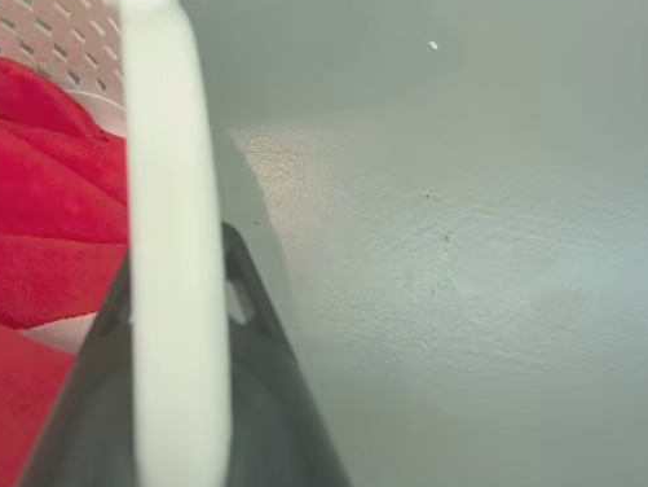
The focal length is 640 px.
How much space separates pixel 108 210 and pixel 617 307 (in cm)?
16.7

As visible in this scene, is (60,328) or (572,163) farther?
(572,163)

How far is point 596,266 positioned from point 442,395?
6.6 centimetres

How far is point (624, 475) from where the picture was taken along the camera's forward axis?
0.223m

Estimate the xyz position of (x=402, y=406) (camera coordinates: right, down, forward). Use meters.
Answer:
(0.025, 0.054, 0.225)

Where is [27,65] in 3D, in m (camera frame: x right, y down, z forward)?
(-0.097, -0.059, 0.197)

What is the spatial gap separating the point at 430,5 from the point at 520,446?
155mm

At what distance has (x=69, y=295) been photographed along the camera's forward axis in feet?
0.540

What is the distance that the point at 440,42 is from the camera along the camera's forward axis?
0.782 feet

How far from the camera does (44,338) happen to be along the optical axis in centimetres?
15.6

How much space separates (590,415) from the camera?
0.225 meters

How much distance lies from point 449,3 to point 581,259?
100 mm

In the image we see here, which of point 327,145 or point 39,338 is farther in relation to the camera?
point 327,145

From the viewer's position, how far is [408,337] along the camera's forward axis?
0.746 ft

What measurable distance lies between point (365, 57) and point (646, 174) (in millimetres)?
102

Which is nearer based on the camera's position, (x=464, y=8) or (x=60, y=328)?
(x=60, y=328)

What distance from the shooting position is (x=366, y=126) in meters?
0.235

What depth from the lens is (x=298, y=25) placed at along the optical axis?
23.8 cm

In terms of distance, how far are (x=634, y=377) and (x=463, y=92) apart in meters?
0.109

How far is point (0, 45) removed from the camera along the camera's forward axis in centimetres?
18.6

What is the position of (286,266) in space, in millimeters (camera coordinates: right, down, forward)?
(-14, 8, 228)
